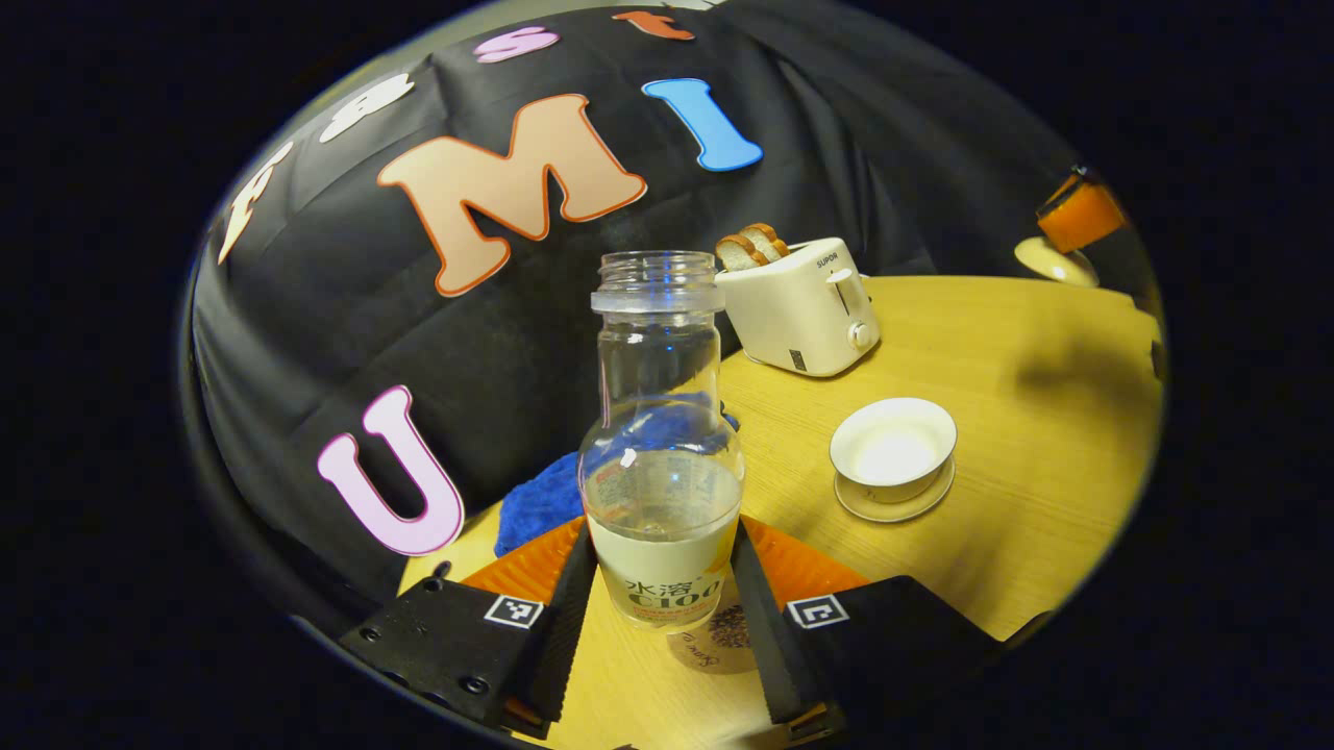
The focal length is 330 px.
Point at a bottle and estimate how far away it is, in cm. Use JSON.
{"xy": [660, 451], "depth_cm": 9.2}
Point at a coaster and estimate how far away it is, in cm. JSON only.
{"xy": [855, 493], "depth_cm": 20.7}
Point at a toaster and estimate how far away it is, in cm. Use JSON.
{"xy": [794, 300], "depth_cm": 33.9}
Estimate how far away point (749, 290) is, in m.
0.390
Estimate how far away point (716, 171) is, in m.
0.486
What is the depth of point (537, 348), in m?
0.467
